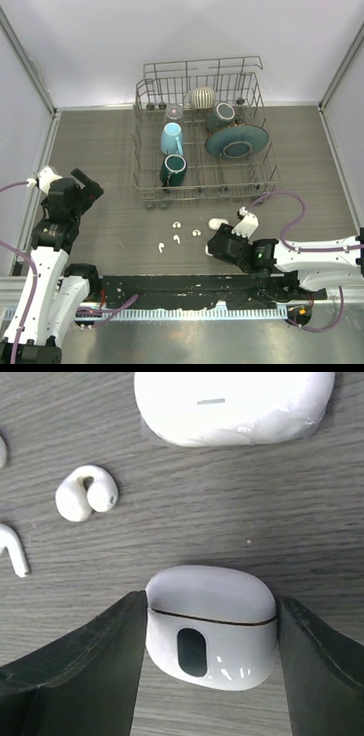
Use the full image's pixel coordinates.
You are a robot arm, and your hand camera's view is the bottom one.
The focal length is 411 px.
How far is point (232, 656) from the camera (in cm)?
14.2
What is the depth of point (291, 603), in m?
0.14
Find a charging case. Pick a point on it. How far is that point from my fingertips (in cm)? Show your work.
Where the fingertips would meet: at (211, 611), depth: about 14.9 cm
Charging case: at (209, 637), depth: about 14.3 cm
Forward = object depth - fingertip depth = 14.3 - 14.9 = -0.6 cm
Right of the fingertips: about -0.1 cm
Down from the fingertips: about 0.8 cm
Total distance = sqrt(forward^2 + right^2 + down^2) = sqrt((-0.6)^2 + (-0.1)^2 + 0.8^2) = 1.0 cm
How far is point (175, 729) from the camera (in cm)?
18.8
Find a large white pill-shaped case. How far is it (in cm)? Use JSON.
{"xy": [237, 377], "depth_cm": 11.9}
